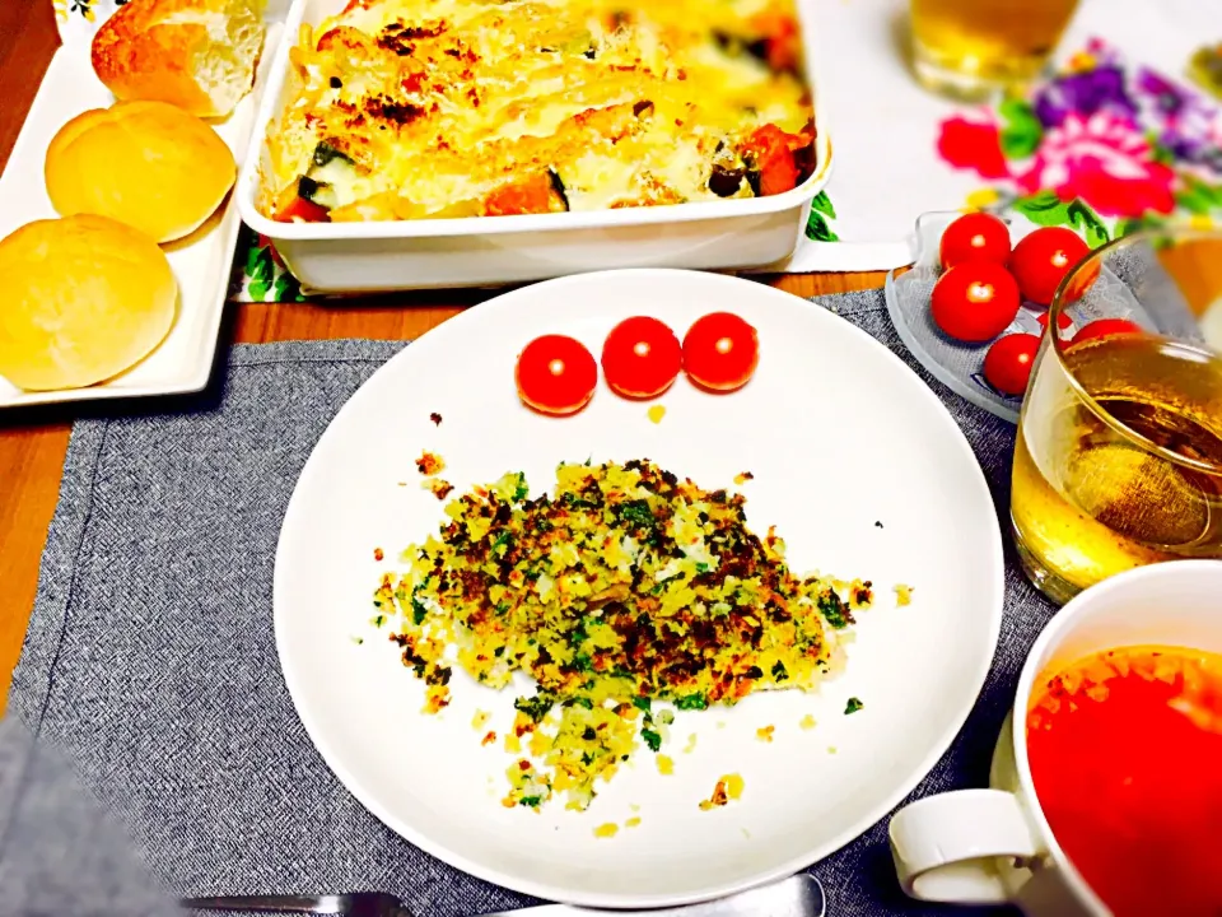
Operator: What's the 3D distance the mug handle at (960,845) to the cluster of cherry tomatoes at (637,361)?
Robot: 22.4 cm
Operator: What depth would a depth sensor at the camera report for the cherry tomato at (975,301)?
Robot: 53.2 cm
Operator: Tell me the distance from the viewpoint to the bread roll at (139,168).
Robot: 55.4 cm
